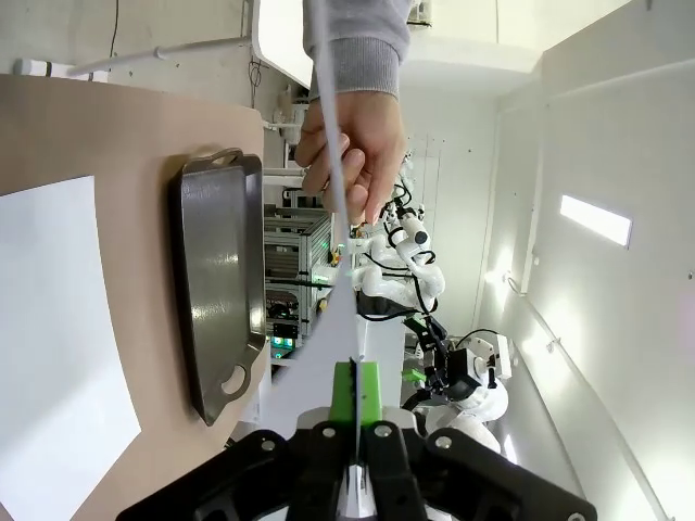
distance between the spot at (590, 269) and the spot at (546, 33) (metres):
3.03
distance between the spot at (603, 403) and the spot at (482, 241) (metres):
3.54
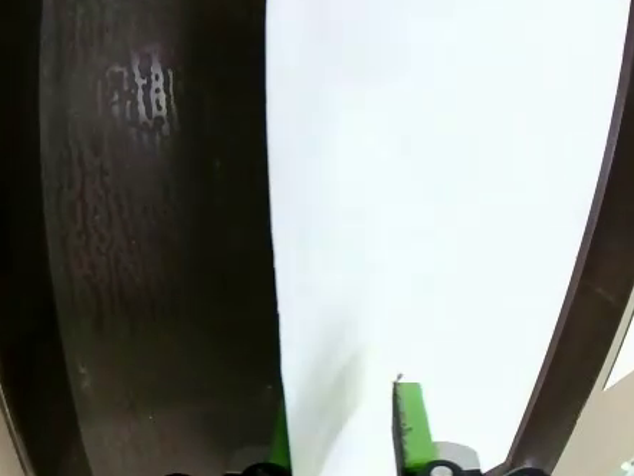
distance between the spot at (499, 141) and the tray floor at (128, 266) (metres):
0.14
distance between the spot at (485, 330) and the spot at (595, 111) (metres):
0.12
